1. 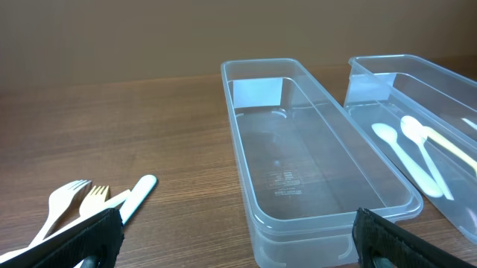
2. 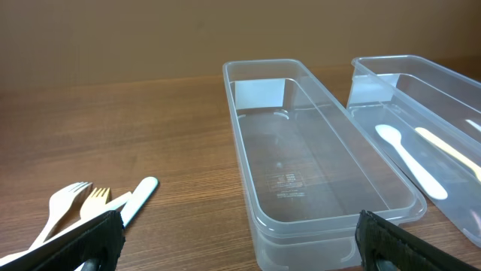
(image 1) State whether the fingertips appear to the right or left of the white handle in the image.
left
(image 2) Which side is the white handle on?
right
